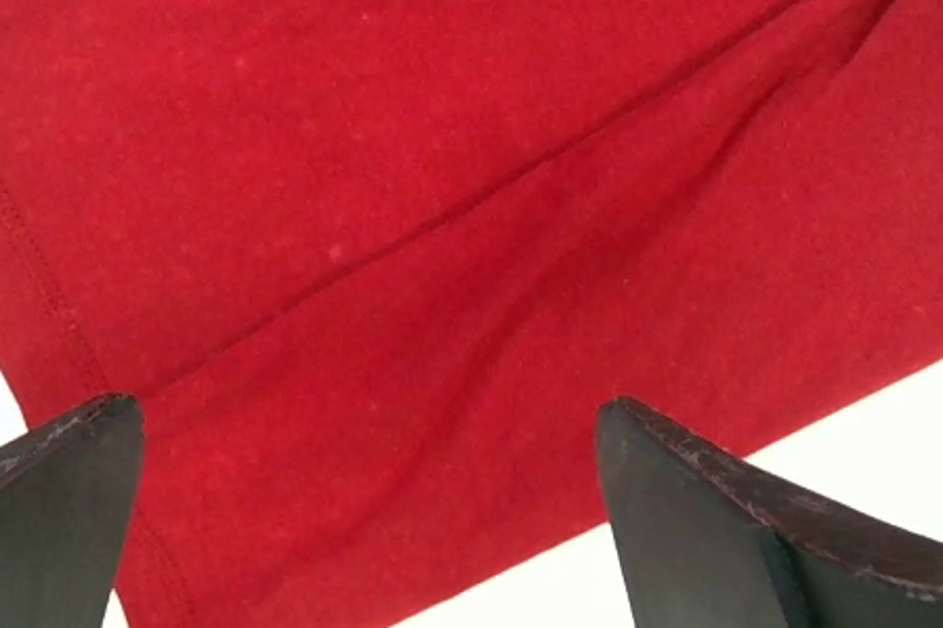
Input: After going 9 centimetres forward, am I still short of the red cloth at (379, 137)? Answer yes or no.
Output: Yes.
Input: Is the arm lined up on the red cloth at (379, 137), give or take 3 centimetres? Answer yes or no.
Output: No.
